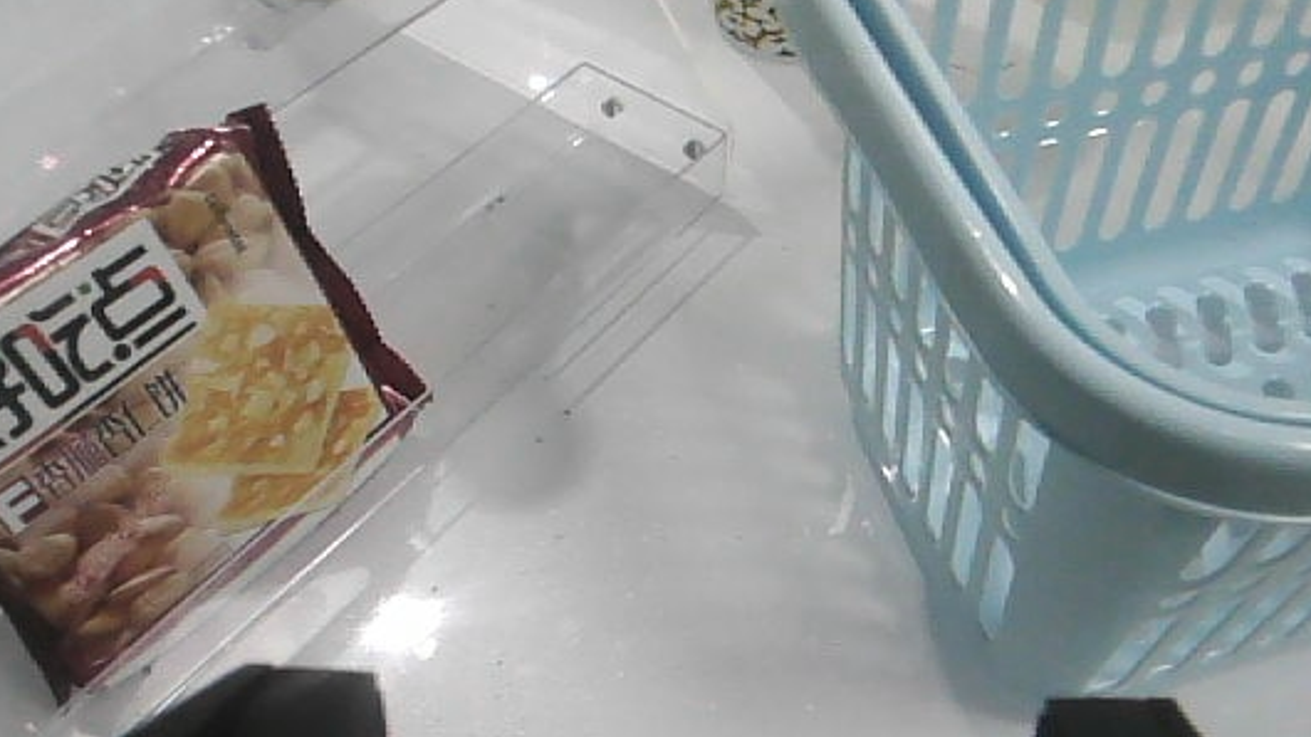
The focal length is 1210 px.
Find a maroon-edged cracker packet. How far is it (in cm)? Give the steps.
Pixel: (142, 409)
Opposite edges: (32, 225), (255, 558)
Size in the image = sqrt((255 - 32)^2 + (558 - 225)^2) = 401 px
Physical size: about 11.5 cm
Distance = focal length * physical size / size in the image = 1210 * 11.5 / 401 = 34.7 cm
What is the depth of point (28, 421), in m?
0.320
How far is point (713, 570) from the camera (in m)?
0.413
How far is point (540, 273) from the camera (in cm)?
49.4
